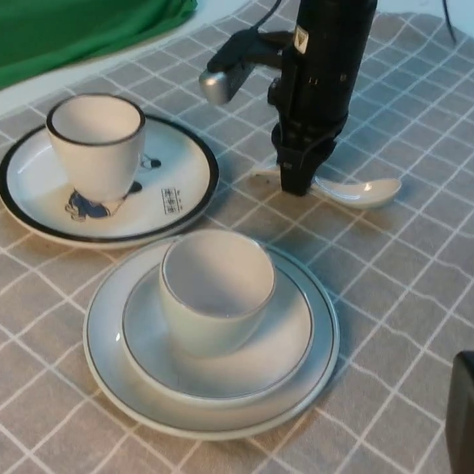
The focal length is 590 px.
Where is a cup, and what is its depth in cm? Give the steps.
Location: (218, 270)
Edge pixels: (217, 230), (217, 355)
Size in the image = 355 − 230 = 125 px
True size ≈ 8.4 cm
Depth = focal length × true size / size in the image = 590 × 8.4 / 125 = 39.6 cm
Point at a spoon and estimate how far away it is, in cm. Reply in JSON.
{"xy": [370, 195], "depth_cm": 56.5}
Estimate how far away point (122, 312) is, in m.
0.39
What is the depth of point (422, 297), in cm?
49.7
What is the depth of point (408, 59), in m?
0.81
